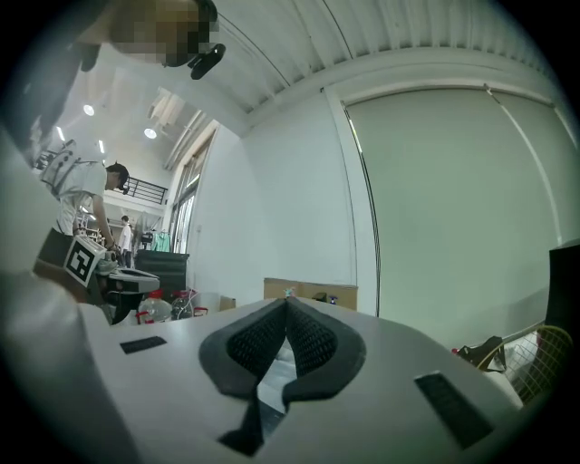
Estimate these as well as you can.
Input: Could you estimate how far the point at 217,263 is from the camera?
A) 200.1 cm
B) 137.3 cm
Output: B)
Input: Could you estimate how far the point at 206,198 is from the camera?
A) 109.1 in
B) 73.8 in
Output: B)
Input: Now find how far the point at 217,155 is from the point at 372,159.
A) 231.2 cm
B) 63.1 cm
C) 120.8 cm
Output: A)
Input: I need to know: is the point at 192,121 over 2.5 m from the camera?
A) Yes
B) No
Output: A)
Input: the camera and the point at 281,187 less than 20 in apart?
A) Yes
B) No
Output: B)
